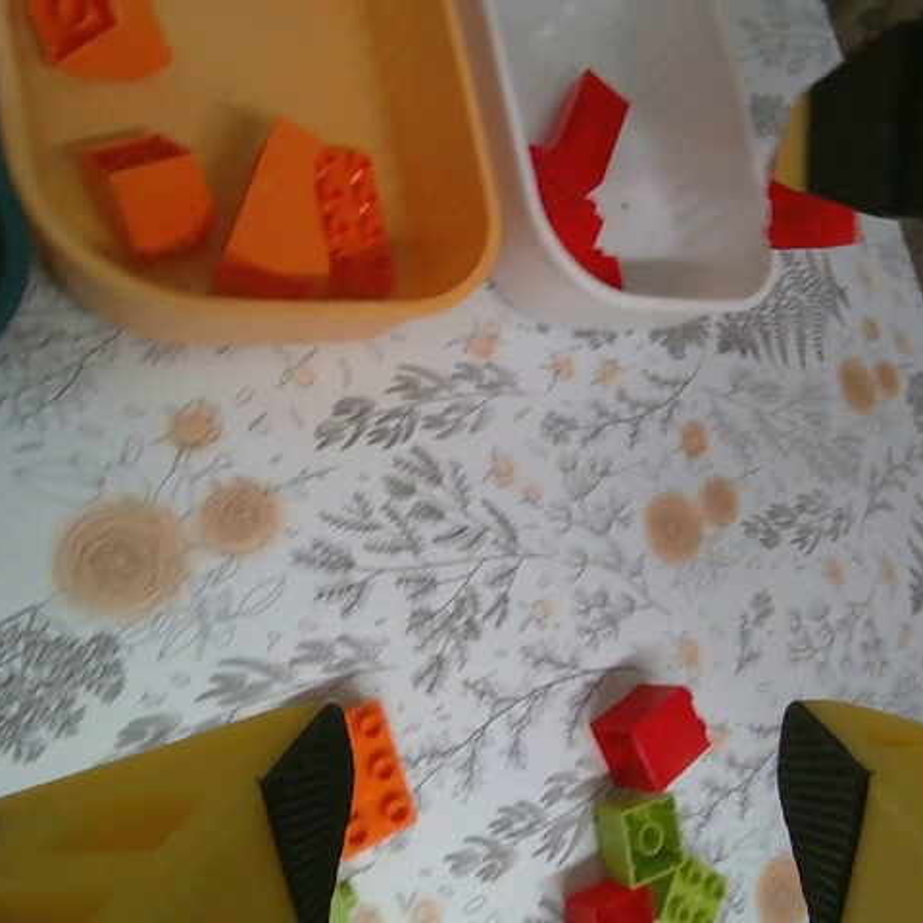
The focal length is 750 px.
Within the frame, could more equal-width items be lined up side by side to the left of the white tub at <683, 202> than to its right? yes
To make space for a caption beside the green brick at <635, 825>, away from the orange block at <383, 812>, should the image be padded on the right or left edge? right
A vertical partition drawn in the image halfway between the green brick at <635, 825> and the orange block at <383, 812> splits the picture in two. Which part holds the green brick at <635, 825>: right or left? right
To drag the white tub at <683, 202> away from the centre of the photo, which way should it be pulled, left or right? right
